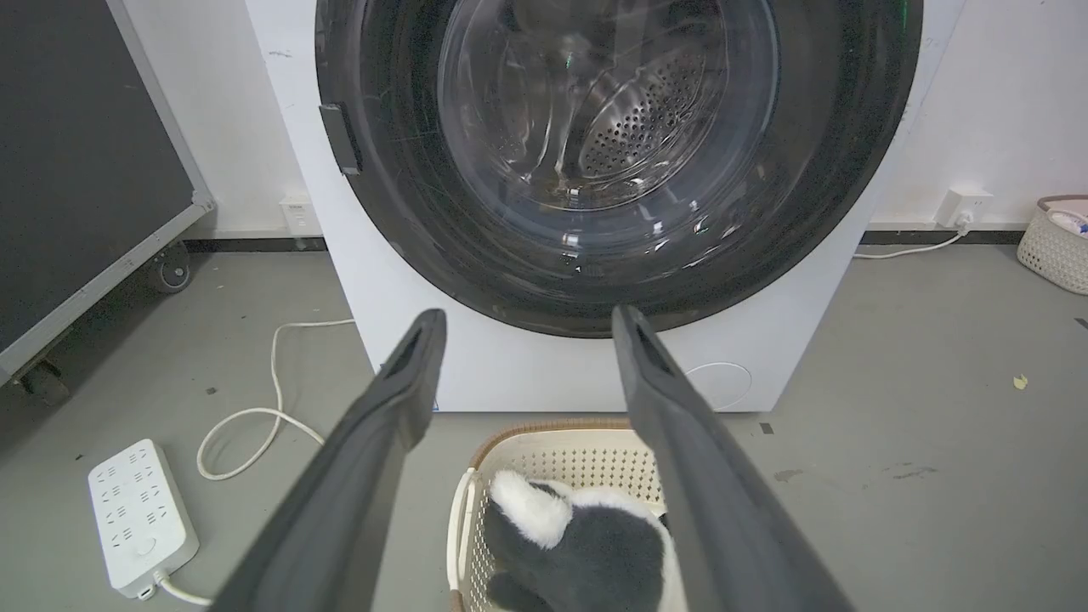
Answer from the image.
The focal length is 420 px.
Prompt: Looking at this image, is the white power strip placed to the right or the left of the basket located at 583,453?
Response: left

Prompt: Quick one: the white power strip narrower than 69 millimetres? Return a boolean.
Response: False

